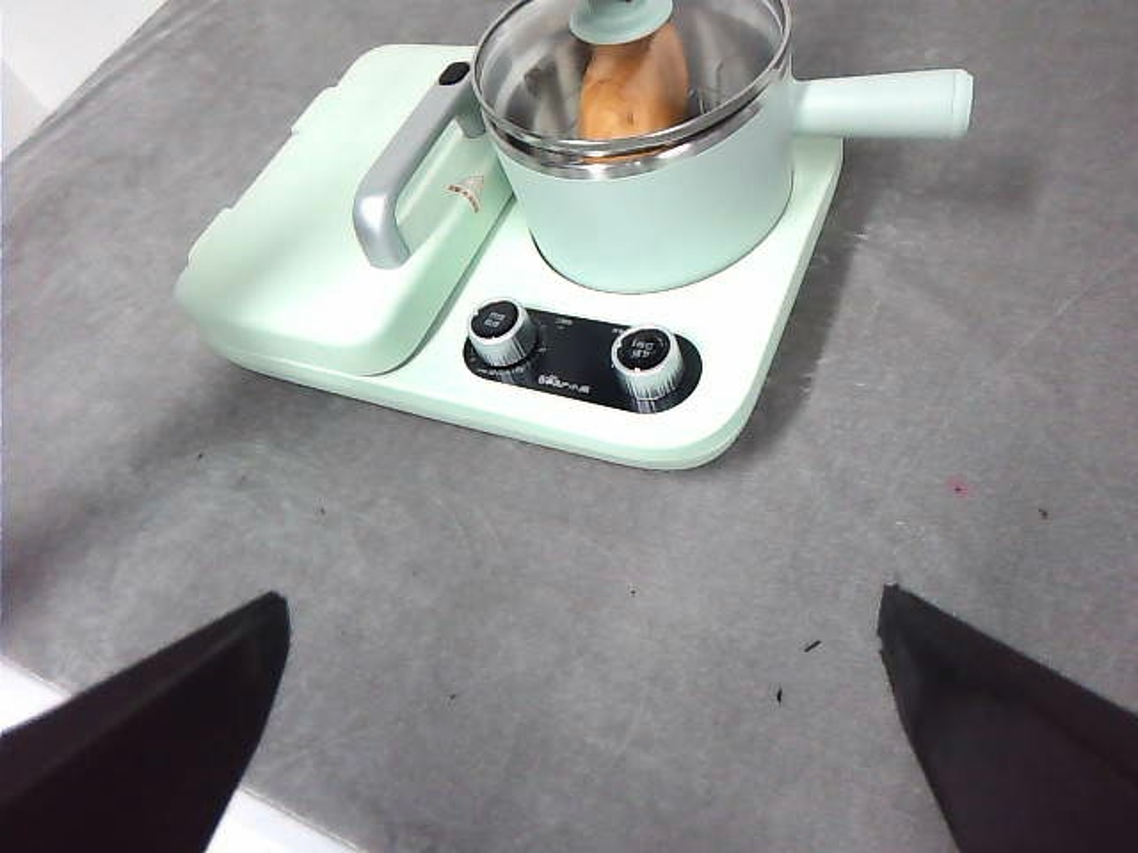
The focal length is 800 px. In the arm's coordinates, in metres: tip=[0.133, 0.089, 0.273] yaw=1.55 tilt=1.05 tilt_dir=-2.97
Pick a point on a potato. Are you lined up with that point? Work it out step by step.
Potato: at (626, 86)
Where the gripper would land if lowered vertically: below the picture
Error right in the picture ≈ -0.012 m
Error up in the picture ≈ 0.319 m
Picture right, in the arm's axes = (cos(yaw), sin(yaw)) = (cos(1.55), sin(1.55)) = (0.021, 1.000)
Picture up, in the arm's axes = (-sin(yaw), cos(yaw)) = (-1.000, 0.021)
Move = error right × picture right + error up × picture up = -0.012 × (0.021, 1.000) + 0.319 × (-1.000, 0.021) = (-0.319, -0.005) m
Goal = tip + move = (0.133, 0.089) + (-0.319, -0.005) = (-0.186, 0.084) m
Length of the move = √((-0.319)² + (-0.005)²) = 0.319 m
Lined up (within 0.02 m)? 0.319 ≥ 0.02, so no
